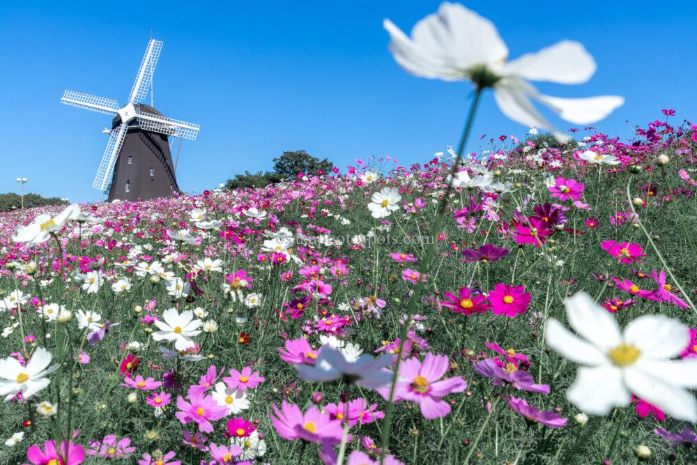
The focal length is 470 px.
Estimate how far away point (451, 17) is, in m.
0.308
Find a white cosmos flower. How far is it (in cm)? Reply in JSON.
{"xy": [348, 369], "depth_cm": 30.6}
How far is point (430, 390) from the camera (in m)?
0.447
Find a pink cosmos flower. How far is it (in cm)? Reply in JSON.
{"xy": [426, 385], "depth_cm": 45.0}
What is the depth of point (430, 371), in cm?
46.1
